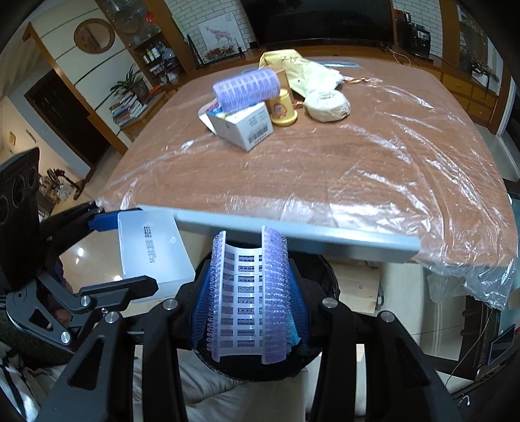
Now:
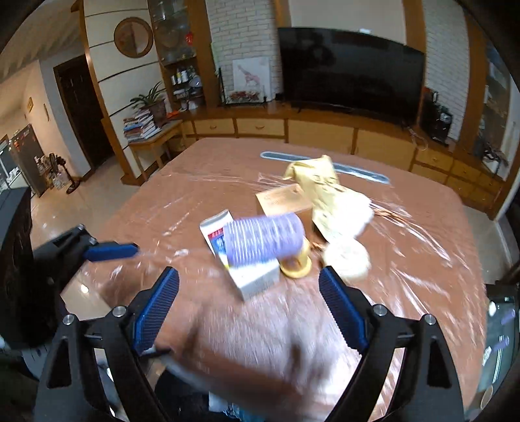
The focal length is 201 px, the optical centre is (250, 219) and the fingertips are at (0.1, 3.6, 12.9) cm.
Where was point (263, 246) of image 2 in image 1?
[245, 87]
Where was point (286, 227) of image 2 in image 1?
[261, 75]
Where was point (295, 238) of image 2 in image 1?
[269, 78]
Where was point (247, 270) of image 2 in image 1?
[240, 114]
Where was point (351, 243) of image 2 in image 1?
[326, 90]
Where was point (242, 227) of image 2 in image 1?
[228, 82]
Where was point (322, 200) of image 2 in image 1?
[293, 71]
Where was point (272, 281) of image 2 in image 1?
[267, 128]
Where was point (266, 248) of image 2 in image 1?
[248, 88]
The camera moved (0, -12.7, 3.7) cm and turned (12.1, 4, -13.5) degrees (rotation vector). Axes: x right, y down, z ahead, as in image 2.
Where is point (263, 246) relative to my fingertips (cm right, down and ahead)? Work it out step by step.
Match in image 1: (245, 87)
Lens distortion: too large to triangulate
Depth by eye ≈ 17.3 cm
Right of the camera = (x − centre x) × depth / focal length = (263 − 250) × 17.3 / 201 = 1.1 cm
Down from the camera = (y − centre y) × depth / focal length = (246 − 219) × 17.3 / 201 = 2.3 cm
Offset = (right, down, depth) − fingertips = (1.1, 2.3, 17.3) − (0.1, 3.6, 12.9) = (1.0, -1.3, 4.4) cm
Between the fingers? no
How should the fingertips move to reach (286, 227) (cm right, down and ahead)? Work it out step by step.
Match in image 1: (261, 75)
Lens distortion: too large to triangulate
Depth by eye ≈ 18.1 cm
Right of the camera = (x − centre x) × depth / focal length = (286 − 250) × 18.1 / 201 = 3.2 cm
Down from the camera = (y − centre y) × depth / focal length = (227 − 219) × 18.1 / 201 = 0.7 cm
Offset = (right, down, depth) − fingertips = (3.2, 0.7, 18.1) − (0.1, 3.6, 12.9) = (3.1, -2.9, 5.2) cm
Between the fingers? no
